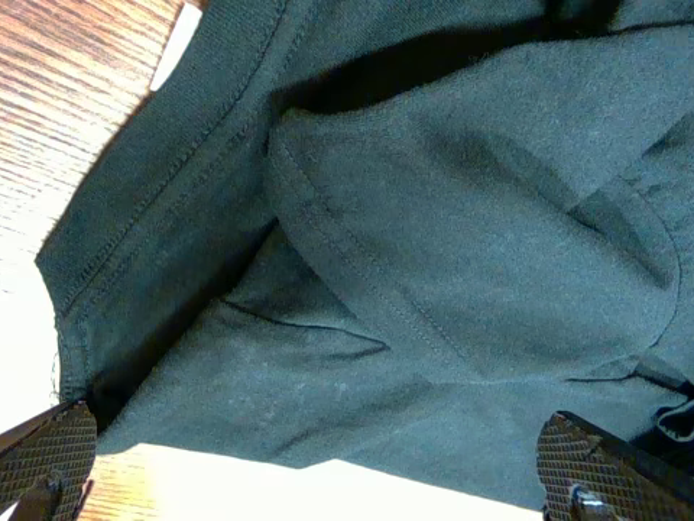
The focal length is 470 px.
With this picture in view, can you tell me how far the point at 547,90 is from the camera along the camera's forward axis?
13.2cm

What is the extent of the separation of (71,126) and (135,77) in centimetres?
2.5

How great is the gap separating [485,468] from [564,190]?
175 millimetres

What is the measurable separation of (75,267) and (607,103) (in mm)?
174

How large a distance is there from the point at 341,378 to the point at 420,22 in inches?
5.10

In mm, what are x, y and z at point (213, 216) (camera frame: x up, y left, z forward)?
(15, 45, 154)

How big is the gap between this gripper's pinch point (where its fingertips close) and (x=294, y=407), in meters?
0.11

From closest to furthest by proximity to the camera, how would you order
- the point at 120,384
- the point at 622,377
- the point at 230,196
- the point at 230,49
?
the point at 230,49 → the point at 230,196 → the point at 120,384 → the point at 622,377

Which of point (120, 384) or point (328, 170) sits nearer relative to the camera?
point (328, 170)

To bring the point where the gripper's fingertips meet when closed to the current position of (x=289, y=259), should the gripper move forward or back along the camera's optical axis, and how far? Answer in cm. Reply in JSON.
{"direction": "forward", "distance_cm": 6.5}

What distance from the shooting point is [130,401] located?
6.56 inches

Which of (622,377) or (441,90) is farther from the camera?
(622,377)

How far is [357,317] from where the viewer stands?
6.54 inches

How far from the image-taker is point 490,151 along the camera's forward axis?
5.60 inches

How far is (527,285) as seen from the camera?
171mm

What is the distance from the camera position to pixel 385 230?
0.499 feet

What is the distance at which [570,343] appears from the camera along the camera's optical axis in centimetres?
19.5

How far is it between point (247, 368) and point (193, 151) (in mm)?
79

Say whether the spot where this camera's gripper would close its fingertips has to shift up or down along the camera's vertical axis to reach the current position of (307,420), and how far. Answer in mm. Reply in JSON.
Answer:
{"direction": "down", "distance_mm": 36}

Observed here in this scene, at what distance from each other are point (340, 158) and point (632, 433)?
0.793ft

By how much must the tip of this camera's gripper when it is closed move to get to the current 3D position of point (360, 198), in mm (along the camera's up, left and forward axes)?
(53, -10, 53)

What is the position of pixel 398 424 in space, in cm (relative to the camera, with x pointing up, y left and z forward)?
(-7.5, -2.3, 21.7)

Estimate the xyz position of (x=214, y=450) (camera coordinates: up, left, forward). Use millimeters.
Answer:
(-85, 59, 206)

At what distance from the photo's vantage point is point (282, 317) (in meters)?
0.16

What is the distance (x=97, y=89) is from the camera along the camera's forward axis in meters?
0.13

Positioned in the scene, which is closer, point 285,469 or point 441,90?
point 441,90

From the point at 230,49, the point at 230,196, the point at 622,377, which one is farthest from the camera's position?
the point at 622,377
